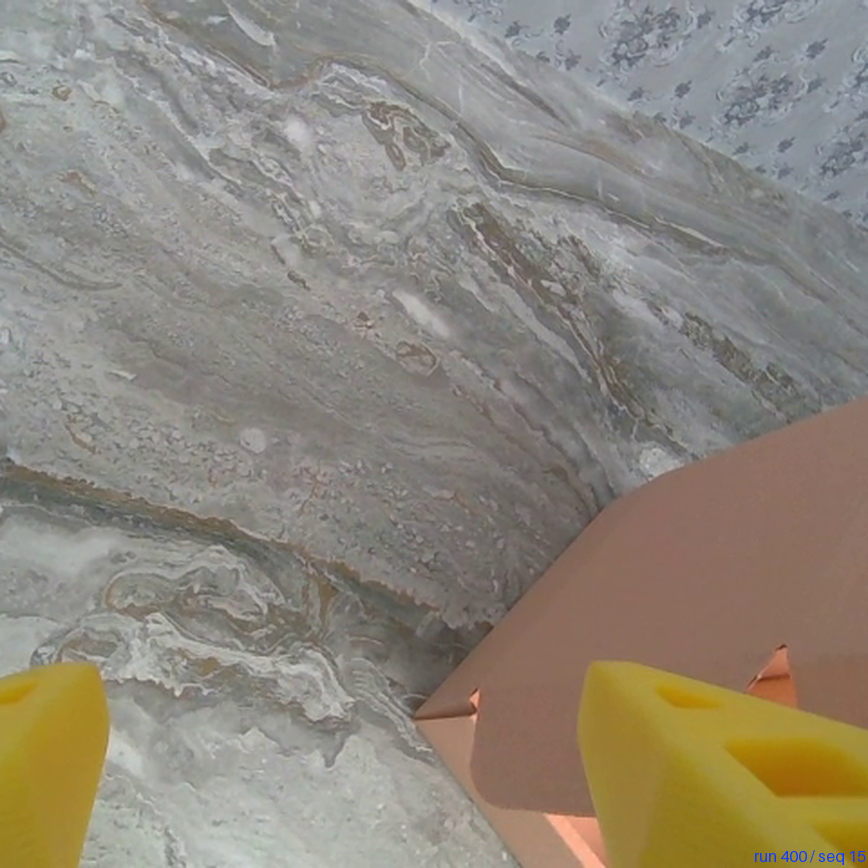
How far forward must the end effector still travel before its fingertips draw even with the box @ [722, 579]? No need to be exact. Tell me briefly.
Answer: 4in from the fingertips.
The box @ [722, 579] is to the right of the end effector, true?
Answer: Yes
